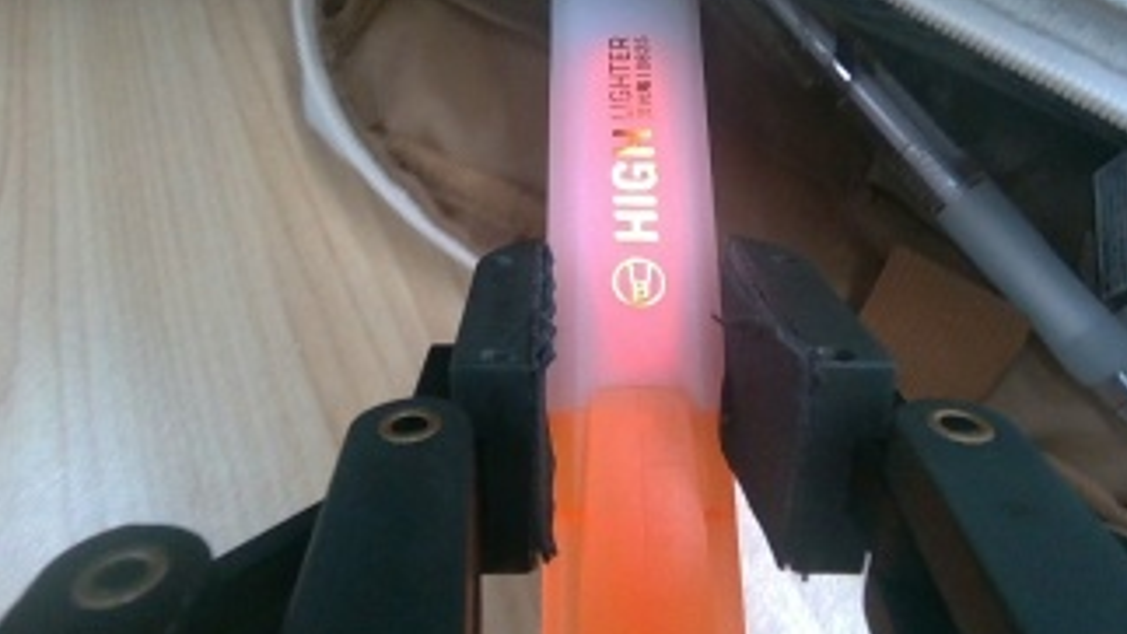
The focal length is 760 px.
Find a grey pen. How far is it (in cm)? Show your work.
Location: (1086, 338)
Edge pixels: (952, 240), (1004, 193)
Size in pixels = √((1004 - 952)² + (240 - 193)²) = 70 px
Physical size ≈ 1.2 cm
Distance = focal length · physical size / size in pixels = 760 · 1.2 / 70 = 13.0 cm
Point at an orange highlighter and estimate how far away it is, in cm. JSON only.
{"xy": [645, 618], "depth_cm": 7.0}
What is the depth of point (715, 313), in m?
0.09
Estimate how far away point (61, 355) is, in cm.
14.5
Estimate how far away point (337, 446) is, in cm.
13.8
